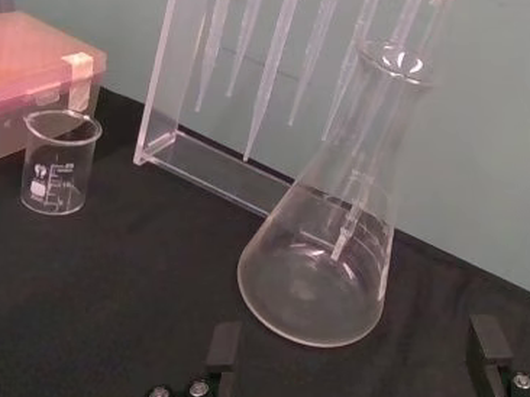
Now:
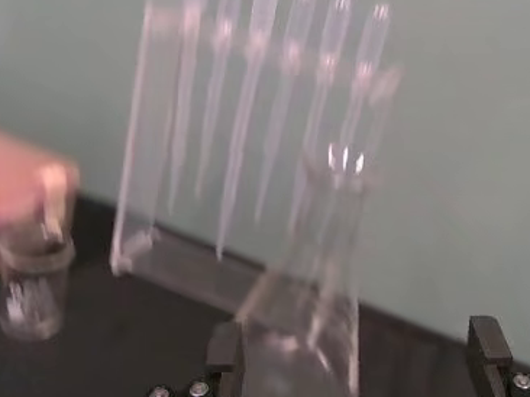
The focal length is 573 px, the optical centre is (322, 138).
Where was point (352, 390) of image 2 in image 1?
[379, 302]
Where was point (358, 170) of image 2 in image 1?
[413, 69]
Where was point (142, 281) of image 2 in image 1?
[166, 177]
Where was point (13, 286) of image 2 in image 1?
[37, 165]
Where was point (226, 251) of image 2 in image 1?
[253, 157]
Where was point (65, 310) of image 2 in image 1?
[87, 196]
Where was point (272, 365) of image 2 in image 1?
[298, 272]
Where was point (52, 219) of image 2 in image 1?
[76, 106]
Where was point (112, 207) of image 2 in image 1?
[138, 101]
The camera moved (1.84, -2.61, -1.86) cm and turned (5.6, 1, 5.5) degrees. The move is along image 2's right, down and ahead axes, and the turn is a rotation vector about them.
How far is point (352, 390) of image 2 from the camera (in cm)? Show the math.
In image 1: (379, 302)
Lens distortion: small
Corrected for the turn = (379, 302) rotated by (-5.6, -1, -5.5) degrees = (389, 358)
Shift in x = 389 - 352 = 37 px
Pixels from centre = 389 - 322 = 67 px
Depth = (focal length * move right - pixels from centre * move ahead) / shift = (573 * 1.84 - 67 * (-1.86)) / 37 = (1054.32 - (-124.62)) / 37 = 1178.94 / 37 = 31.9 cm
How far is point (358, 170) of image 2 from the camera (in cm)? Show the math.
In image 1: (413, 69)
Lens distortion: small
Corrected for the turn = (413, 69) rotated by (-5.6, -1, -5.5) degrees = (398, 118)
Shift in y = 118 - 170 = -52 px
Pixels from centre = 118 - 138 = -20 px
Depth = (focal length * move down - pixels from centre * move ahead) / shift = (573 * (-2.61) - (-20) * (-1.86)) / (-52) = (-1495.53 - 37.2) / (-52) = -1532.73 / (-52) = 29.5 cm
